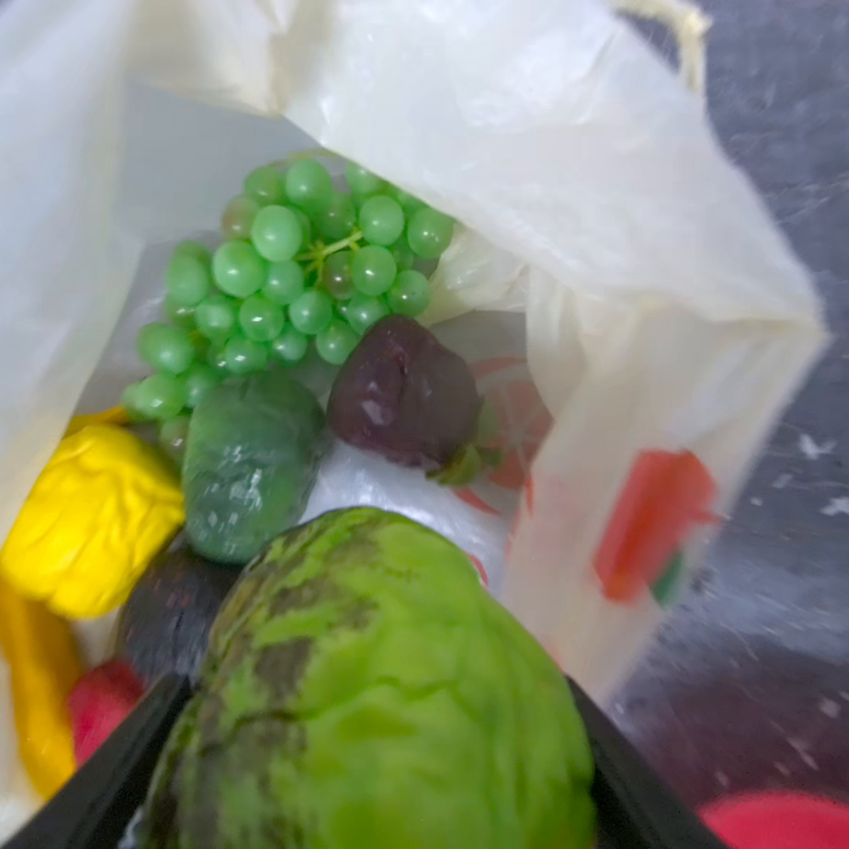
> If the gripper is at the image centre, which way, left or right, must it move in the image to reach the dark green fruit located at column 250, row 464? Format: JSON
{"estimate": "left"}
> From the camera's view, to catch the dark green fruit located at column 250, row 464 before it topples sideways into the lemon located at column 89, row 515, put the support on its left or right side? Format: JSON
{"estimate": "left"}
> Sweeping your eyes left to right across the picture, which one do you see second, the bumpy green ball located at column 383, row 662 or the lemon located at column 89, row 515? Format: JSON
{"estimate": "the bumpy green ball"}
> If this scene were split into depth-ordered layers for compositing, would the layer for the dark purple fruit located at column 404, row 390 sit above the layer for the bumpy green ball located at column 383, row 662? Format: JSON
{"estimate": "no"}
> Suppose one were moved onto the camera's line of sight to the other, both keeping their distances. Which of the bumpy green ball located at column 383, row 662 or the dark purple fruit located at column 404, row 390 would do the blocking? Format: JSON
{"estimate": "the bumpy green ball"}
